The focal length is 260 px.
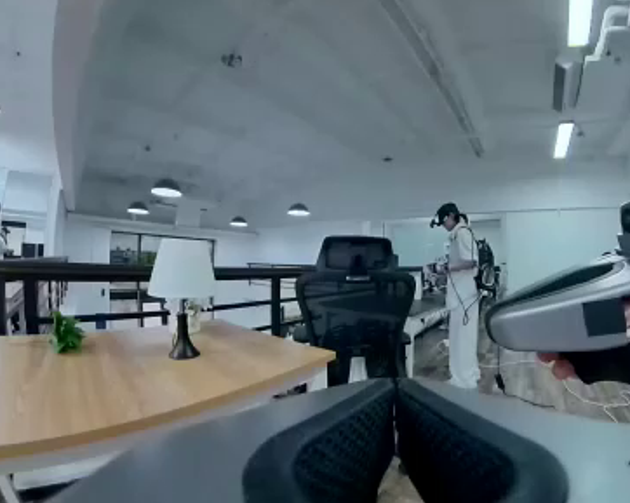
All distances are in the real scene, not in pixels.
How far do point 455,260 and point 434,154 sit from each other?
4320 millimetres

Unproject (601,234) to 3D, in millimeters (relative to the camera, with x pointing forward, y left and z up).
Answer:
(3039, -5204, 343)

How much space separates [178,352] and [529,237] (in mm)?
5622

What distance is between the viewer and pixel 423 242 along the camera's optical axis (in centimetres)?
563.8

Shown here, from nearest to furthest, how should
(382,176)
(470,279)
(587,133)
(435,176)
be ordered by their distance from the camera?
1. (470,279)
2. (587,133)
3. (435,176)
4. (382,176)

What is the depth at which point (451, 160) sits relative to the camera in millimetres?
5112

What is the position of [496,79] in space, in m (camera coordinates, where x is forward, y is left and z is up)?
(2.583, -2.276, 2.386)

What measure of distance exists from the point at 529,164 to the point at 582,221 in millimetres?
1613

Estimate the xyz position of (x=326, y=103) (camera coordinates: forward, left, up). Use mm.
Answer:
(4126, -90, 2457)

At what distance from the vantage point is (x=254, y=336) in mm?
1145

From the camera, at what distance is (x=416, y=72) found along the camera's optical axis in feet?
9.926

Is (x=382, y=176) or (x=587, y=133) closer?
(x=587, y=133)

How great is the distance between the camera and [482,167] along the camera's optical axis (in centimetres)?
468.9

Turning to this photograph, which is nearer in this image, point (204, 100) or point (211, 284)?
point (211, 284)

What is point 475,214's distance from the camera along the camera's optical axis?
474.7 centimetres

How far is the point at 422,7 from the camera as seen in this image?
187.9cm

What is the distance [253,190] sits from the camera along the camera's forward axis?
26.297ft

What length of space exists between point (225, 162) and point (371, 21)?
16.387 ft

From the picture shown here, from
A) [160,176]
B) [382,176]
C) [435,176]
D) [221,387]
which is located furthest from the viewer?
[160,176]

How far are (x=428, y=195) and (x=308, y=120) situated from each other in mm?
2991

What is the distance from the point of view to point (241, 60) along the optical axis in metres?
2.334

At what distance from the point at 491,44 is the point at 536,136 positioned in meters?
2.599

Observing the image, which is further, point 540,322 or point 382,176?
point 382,176
